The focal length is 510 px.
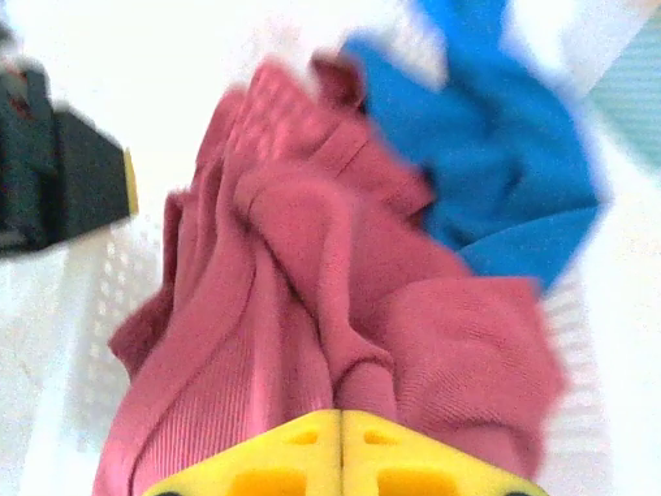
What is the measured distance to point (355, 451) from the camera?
0.244 feet

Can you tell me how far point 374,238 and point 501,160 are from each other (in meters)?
0.09

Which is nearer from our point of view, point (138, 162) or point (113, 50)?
point (138, 162)

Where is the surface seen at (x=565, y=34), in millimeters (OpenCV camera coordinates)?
(178, -162, 383)

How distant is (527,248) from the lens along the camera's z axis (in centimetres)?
26.6

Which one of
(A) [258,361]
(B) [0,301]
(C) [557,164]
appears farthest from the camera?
(B) [0,301]

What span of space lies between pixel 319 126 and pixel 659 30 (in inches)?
10.25

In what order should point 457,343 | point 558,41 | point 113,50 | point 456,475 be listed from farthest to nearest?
1. point 113,50
2. point 558,41
3. point 457,343
4. point 456,475

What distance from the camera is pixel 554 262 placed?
261mm

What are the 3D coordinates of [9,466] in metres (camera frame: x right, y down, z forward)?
(-0.191, 0.130, 0.304)

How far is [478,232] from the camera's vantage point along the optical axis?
0.29 metres

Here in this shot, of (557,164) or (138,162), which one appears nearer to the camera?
(557,164)

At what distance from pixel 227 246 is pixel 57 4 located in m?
0.35

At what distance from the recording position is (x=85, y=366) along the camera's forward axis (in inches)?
9.31

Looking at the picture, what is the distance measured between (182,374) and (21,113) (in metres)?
0.11

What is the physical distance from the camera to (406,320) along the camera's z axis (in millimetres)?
228

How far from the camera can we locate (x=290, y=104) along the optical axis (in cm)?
34.8

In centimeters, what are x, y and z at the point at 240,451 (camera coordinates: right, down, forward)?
(-1.3, 3.0, 7.5)

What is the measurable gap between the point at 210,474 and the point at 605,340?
359 millimetres

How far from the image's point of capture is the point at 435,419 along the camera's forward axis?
0.653ft

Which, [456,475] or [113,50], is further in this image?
[113,50]

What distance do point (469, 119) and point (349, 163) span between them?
7.7 cm

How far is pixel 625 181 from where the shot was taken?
16.16 inches
